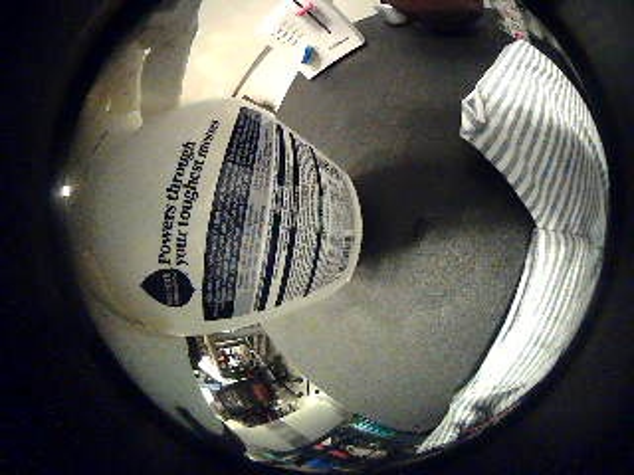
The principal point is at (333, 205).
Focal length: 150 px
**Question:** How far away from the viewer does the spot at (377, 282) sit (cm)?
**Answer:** around 12.4 cm

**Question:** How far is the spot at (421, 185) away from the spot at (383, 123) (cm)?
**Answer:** around 8.6 cm

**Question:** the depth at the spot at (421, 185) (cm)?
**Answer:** around 11.9 cm

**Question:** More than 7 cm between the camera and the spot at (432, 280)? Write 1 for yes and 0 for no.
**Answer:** 1

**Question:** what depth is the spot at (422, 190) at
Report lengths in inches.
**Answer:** around 4.6 in

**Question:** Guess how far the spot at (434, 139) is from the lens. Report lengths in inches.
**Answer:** around 4.6 in

